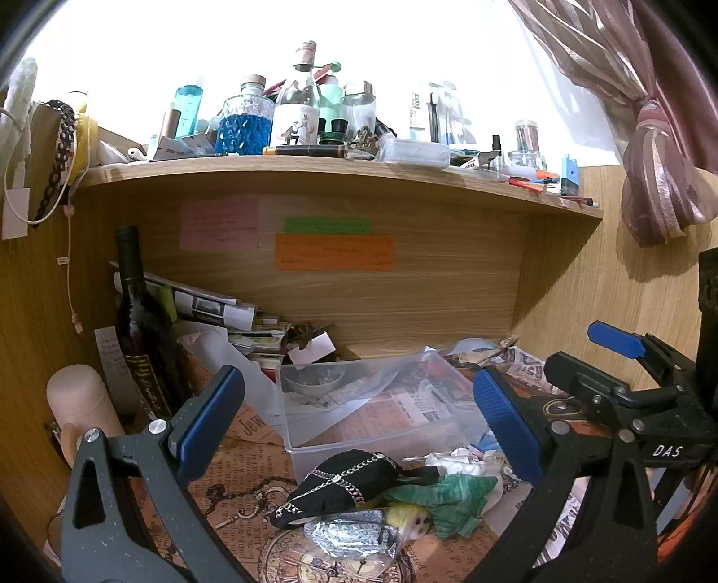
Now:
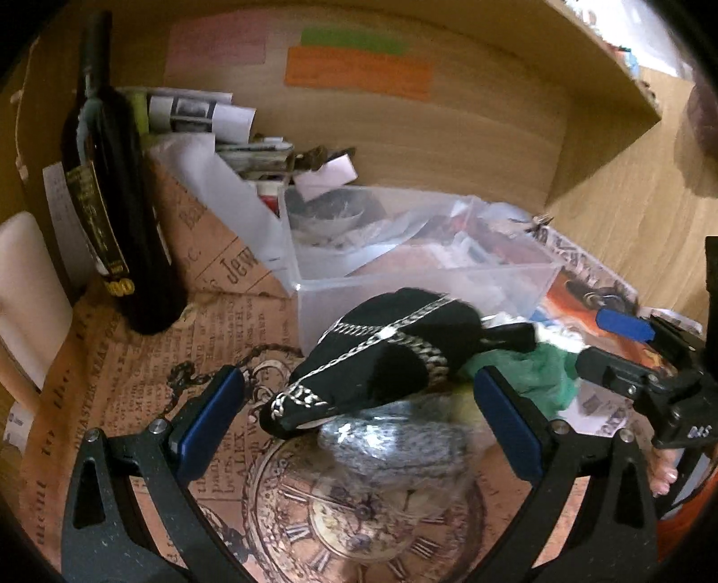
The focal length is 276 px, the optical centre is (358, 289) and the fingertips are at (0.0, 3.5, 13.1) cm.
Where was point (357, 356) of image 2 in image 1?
[320, 490]
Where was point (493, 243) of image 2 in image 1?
[455, 383]
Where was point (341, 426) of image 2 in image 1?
[315, 524]
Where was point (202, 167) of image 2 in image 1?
[220, 352]
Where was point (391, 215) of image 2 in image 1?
[366, 376]
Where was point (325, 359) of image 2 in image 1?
[305, 490]
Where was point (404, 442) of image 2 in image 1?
[351, 534]
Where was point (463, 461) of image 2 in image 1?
[389, 545]
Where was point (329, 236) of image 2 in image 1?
[317, 395]
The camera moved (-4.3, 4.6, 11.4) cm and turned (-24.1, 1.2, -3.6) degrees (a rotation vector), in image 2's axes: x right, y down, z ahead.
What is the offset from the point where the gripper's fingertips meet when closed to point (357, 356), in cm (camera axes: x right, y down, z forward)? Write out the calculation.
In image 1: (320, 490)
Lens distortion: too large to triangulate
Estimated depth ≈ 11.5 cm
Right of the camera = (x − centre x) × depth ÷ focal length = (357 − 358) × 11.5 ÷ 276 = 0.0 cm
Down from the camera = (y − centre y) × depth ÷ focal length = (356 − 289) × 11.5 ÷ 276 = 2.8 cm
From the fingertips = (right, down, depth) − fingertips = (0.0, 2.8, 11.5) − (0.0, 3.5, 13.1) = (0.0, -0.7, -1.6) cm
Would closing now pinch that exact spot? maybe
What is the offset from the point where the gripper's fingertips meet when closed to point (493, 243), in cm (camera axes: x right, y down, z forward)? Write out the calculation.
In image 1: (455, 383)
Lens distortion: too large to triangulate
Estimated depth ≈ 31.4 cm
Right of the camera ≈ 17.0 cm
Down from the camera ≈ -5.8 cm
From the fingertips = (right, down, depth) − fingertips = (17.0, -5.8, 31.4) − (0.0, 3.5, 13.1) = (17.0, -9.3, 18.3) cm
Would closing now pinch that exact spot? no
